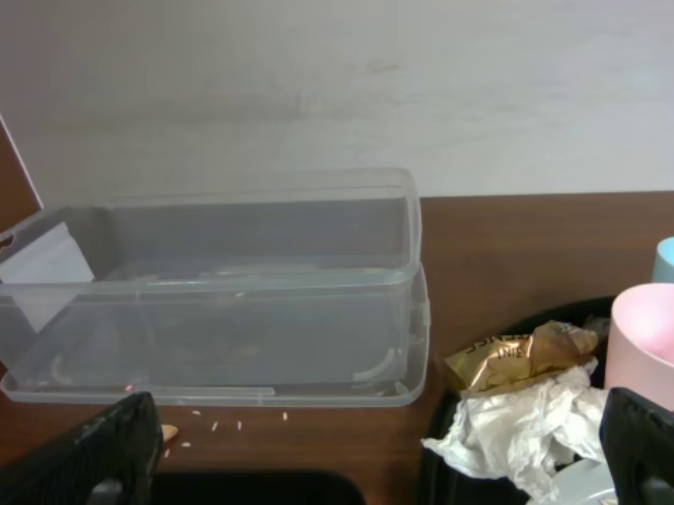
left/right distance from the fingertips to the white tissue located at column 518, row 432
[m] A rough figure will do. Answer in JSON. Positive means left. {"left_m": -0.08}
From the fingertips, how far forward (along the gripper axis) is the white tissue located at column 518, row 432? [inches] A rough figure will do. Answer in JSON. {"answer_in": 5}
